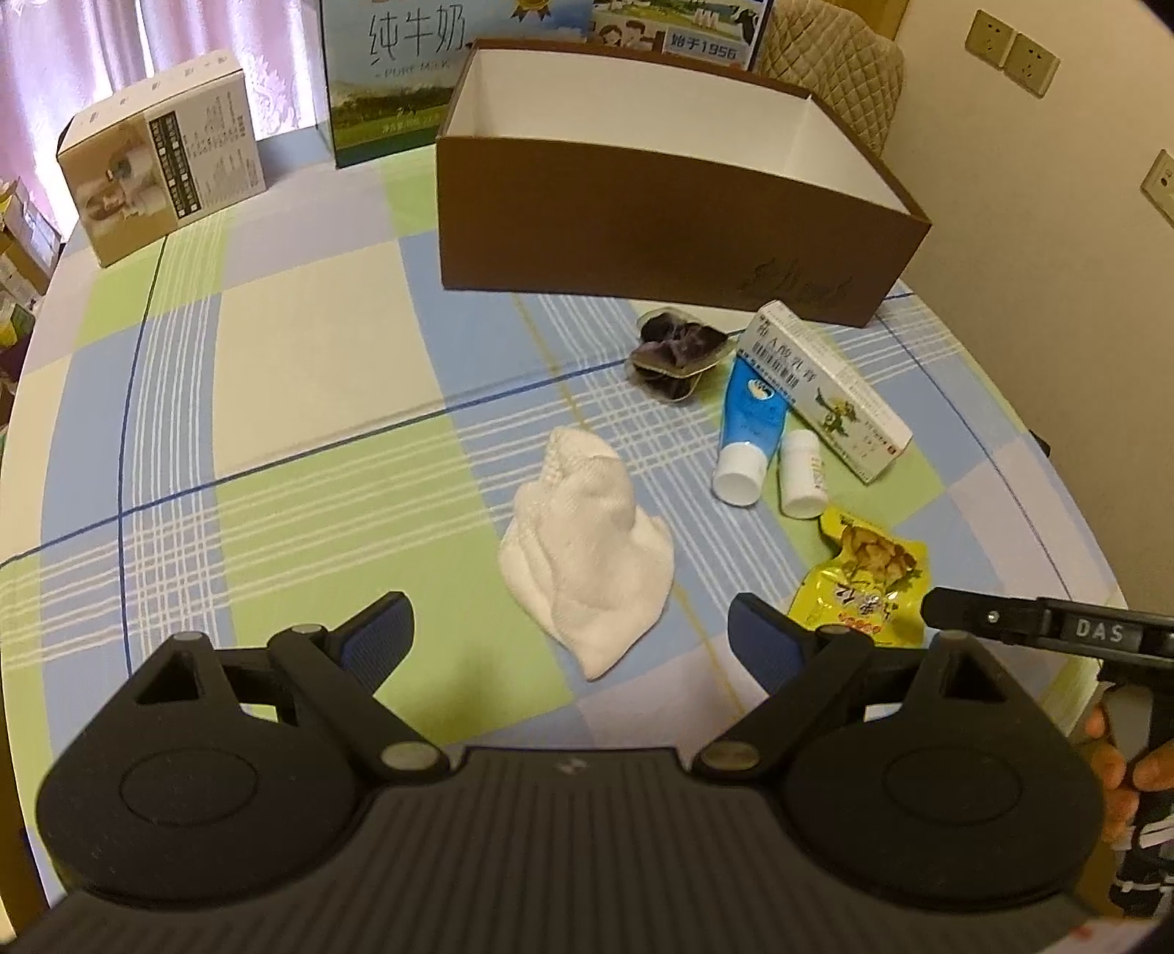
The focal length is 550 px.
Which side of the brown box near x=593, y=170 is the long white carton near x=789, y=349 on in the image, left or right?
Right.

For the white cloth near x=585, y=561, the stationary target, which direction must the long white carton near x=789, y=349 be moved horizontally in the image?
Left.

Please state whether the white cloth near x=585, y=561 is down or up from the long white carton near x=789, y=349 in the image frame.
Down.

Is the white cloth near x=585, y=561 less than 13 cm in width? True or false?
True.

